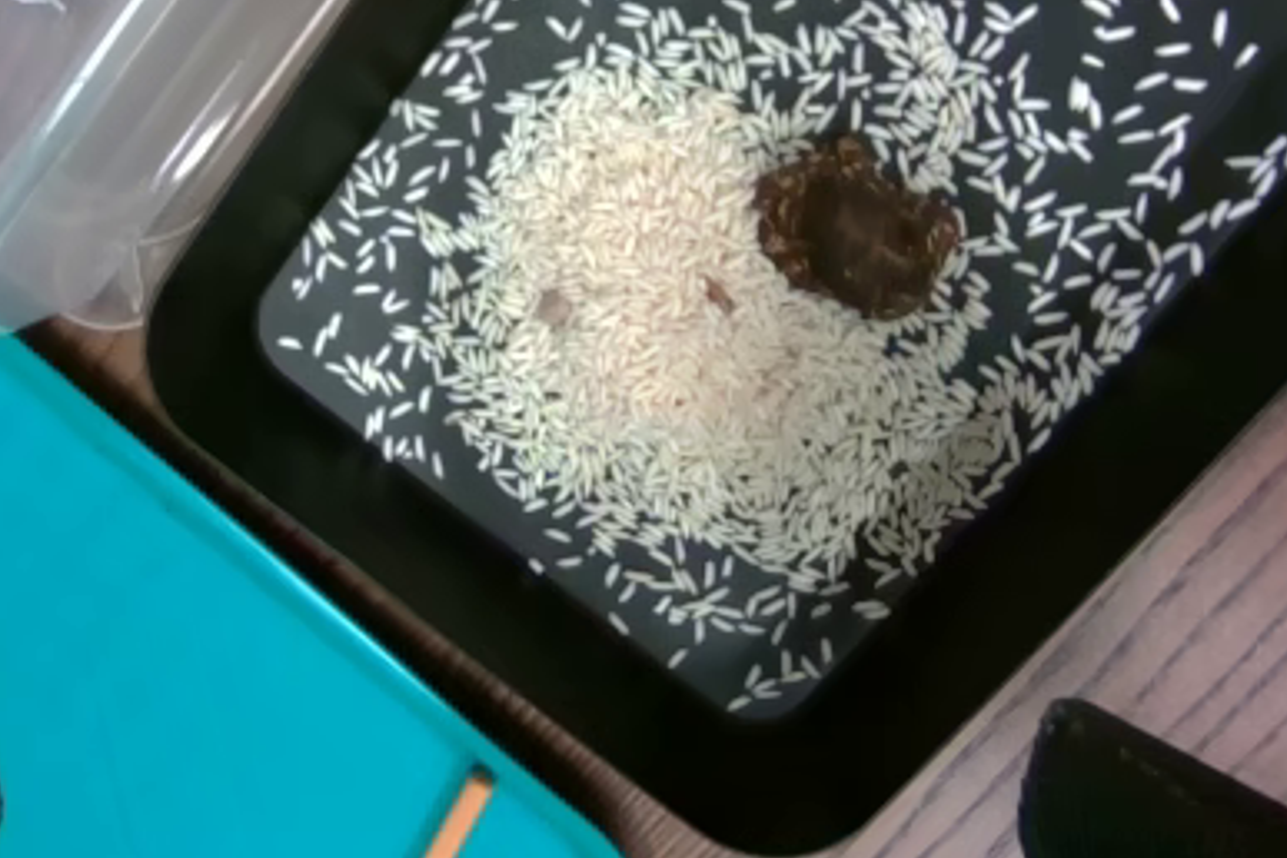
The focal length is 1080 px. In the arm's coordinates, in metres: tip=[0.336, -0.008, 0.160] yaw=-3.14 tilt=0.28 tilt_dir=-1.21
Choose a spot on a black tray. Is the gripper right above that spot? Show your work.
Black tray: at (773, 783)
Going straight down, the gripper lands at: (575, 394)
Error right in the image ≈ 0.050 m
Error up in the image ≈ -0.092 m
Image right, in the arm's axes = (cos(yaw), sin(yaw)) = (cos(-3.14), sin(-3.14)) = (-1.000, -0.002)
Image up, in the arm's axes = (-sin(yaw), cos(yaw)) = (0.002, -1.000)
Move = error right * image right + error up * image up = 0.050 * (-1.000, -0.002) + (-0.092) * (0.002, -1.000) = (-0.050, 0.092) m
Goal = tip + move = (0.336, -0.008) + (-0.050, 0.092) = (0.286, 0.084) m
Length of the move = sqrt((-0.050)^2 + 0.092^2) = 0.105 m
Lined up (within 0.02 m)? 0.105 >= 0.02, so no
